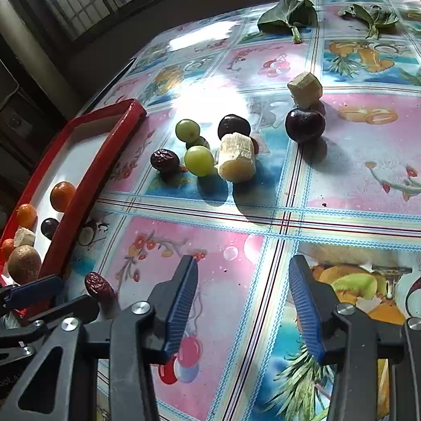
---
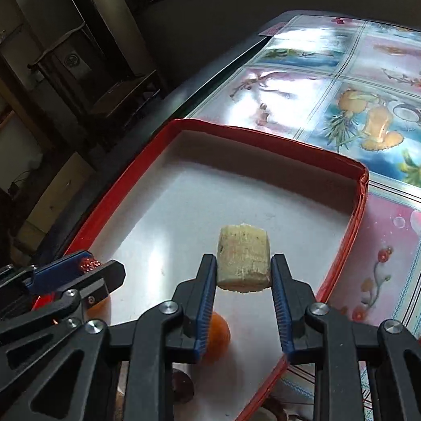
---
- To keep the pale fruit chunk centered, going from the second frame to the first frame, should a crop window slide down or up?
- up
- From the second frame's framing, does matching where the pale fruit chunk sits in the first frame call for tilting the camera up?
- no
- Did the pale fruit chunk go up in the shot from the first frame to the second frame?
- no
